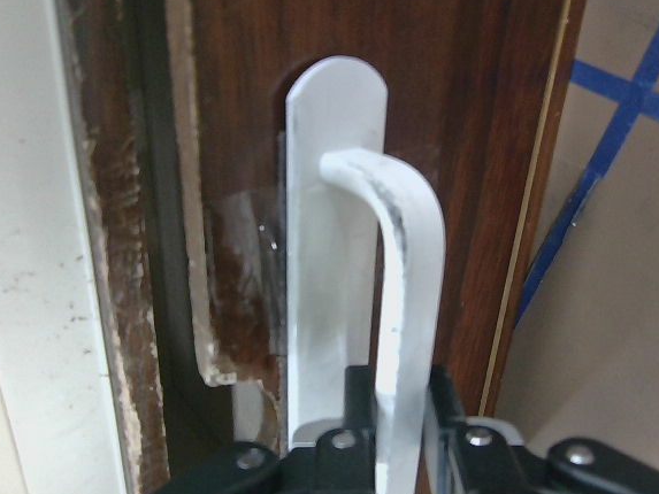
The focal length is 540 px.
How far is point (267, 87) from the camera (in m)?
0.120
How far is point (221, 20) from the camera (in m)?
0.111
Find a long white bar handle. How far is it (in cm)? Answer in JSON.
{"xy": [347, 187], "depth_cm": 12.2}
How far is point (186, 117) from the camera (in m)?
0.115
